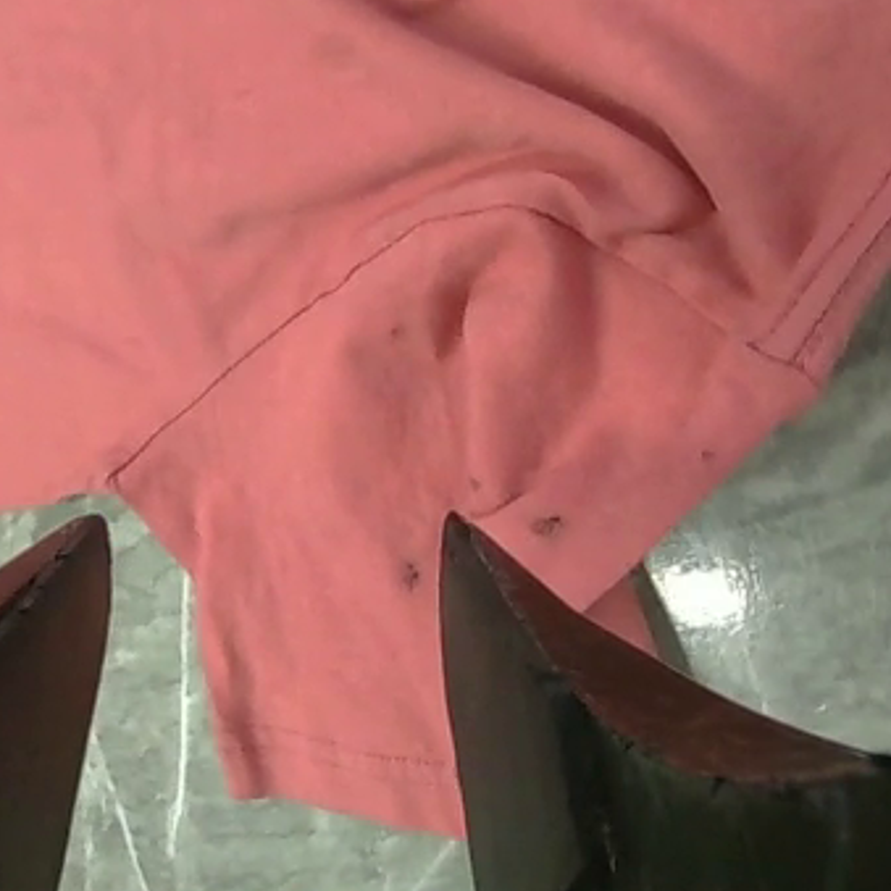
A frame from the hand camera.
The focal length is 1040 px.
Could you work out how far sideways the hand has to go to line up with the cloth located at 295,169 in millimeters?
right 1 mm
Tool tip moves 300 mm along its heading. Still short of the cloth located at 295,169 afterwards? Write 1 for yes and 0 for no.
0
